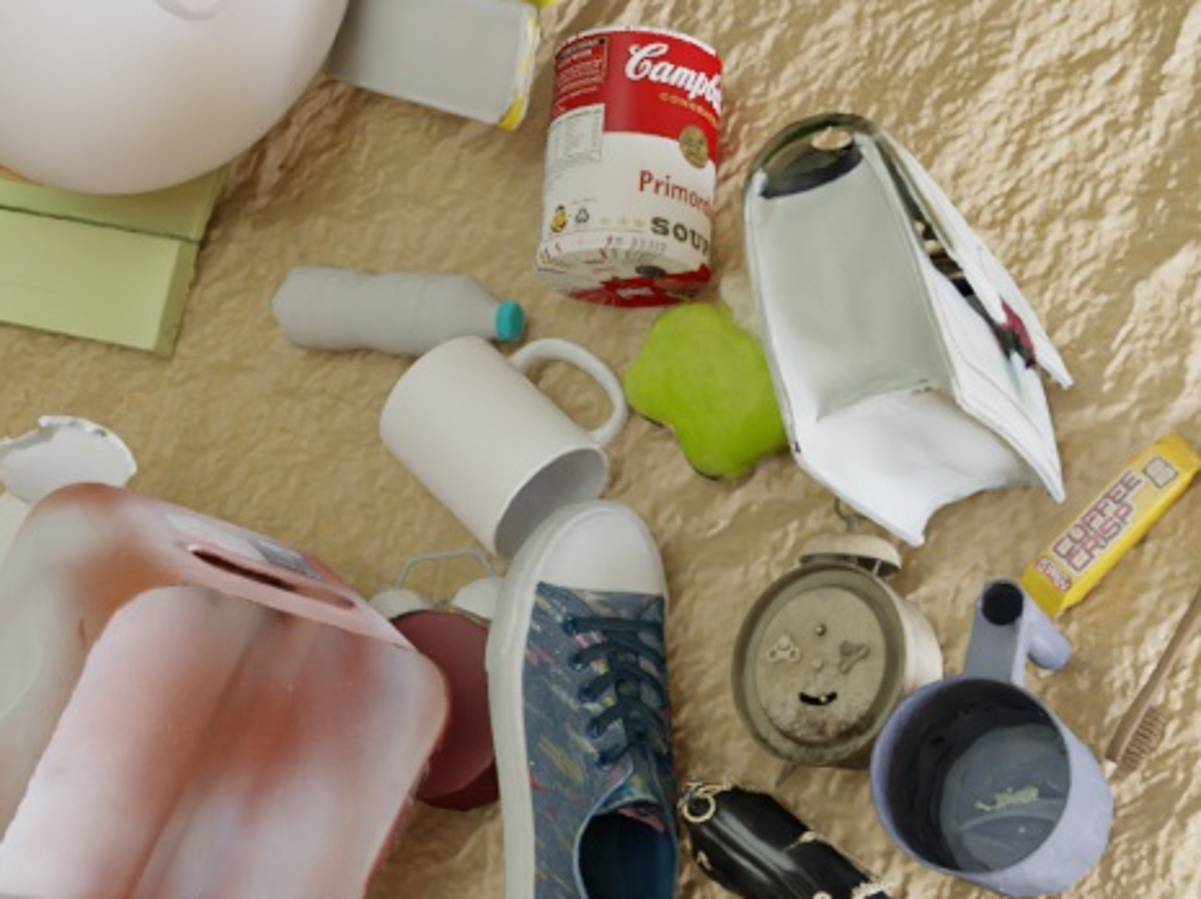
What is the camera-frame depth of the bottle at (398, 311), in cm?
123.6
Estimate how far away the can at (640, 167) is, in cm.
117.9
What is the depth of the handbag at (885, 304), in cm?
103.4
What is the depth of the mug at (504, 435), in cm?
117.9
